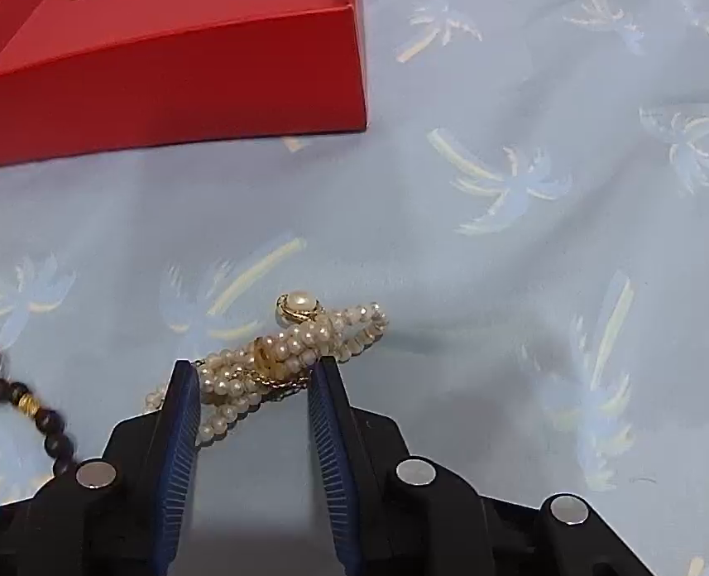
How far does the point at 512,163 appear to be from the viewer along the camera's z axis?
16.4cm

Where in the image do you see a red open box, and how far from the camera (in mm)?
[122,99], 159 mm

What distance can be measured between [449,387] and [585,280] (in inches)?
2.04

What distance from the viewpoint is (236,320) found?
5.60 inches

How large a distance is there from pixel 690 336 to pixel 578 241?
46 mm

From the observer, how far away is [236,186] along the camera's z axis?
0.550 ft

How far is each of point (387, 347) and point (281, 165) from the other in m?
0.076

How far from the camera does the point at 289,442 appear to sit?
0.404ft

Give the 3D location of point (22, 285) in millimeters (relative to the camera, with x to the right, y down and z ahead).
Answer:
(-116, 1, 153)

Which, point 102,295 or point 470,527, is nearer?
point 470,527

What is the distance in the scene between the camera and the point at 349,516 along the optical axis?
76 millimetres

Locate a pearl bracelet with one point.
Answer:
(286,349)

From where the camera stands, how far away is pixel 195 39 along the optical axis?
0.459 ft

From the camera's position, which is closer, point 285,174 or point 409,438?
point 409,438

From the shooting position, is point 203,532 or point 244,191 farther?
point 244,191

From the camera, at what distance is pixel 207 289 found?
5.82 inches

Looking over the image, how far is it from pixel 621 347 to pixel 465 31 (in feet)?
0.504

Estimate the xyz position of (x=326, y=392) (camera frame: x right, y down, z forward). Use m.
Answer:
(-0.006, 0.022, 0.109)

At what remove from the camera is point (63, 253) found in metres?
0.159
